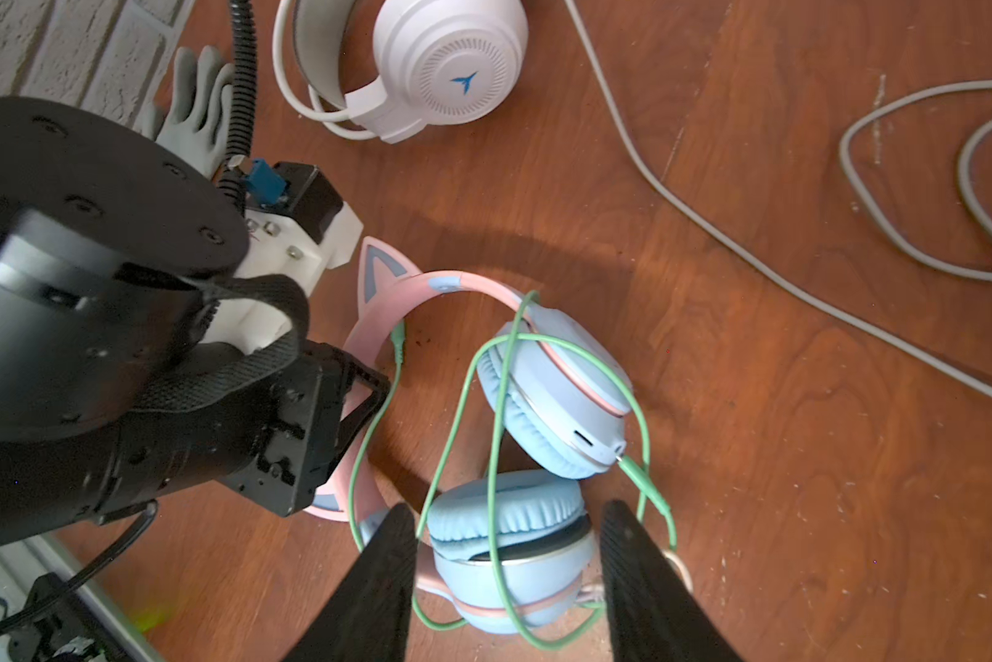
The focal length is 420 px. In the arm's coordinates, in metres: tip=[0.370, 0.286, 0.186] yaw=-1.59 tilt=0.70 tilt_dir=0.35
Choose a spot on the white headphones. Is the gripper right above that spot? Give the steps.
White headphones: pixel (446, 55)
Spot straight below the gripper: (566, 446)
Gap right in the picture ~ -0.065 m
Gap up in the picture ~ 0.204 m
Picture right, in the arm's axes = (cos(yaw), sin(yaw)) = (cos(-1.59), sin(-1.59)) = (-0.019, -1.000)
Picture up, in the arm's axes = (-sin(yaw), cos(yaw)) = (1.000, -0.019)
Move = gap right * picture right + gap up * picture up = -0.065 * (-0.019, -1.000) + 0.204 * (1.000, -0.019) = (0.205, 0.061) m
Goal = tip + move = (0.370, 0.286) + (0.205, 0.061) = (0.575, 0.347) m
Length of the move = sqrt(0.205**2 + 0.061**2) = 0.214 m
Lined up (within 0.02 m)? 0.214 >= 0.02, so no
